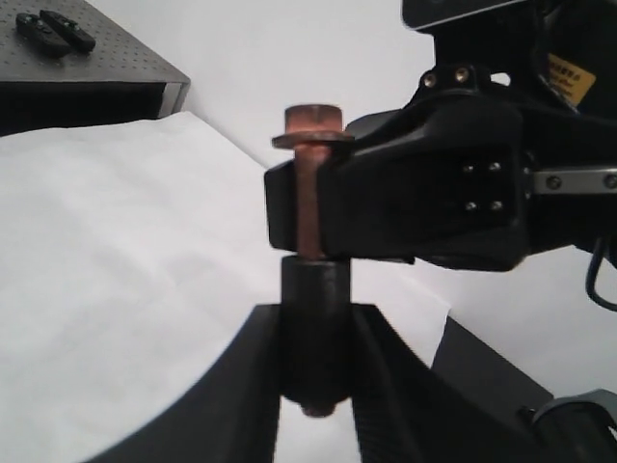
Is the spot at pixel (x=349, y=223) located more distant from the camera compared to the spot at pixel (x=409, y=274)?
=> no
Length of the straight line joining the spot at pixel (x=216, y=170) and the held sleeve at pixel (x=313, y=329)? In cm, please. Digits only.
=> 65.0
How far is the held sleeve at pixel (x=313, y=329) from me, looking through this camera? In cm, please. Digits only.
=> 10.7
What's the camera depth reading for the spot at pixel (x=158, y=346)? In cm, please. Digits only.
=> 43.5
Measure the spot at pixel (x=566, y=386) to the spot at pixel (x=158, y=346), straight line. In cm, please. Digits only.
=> 57.5
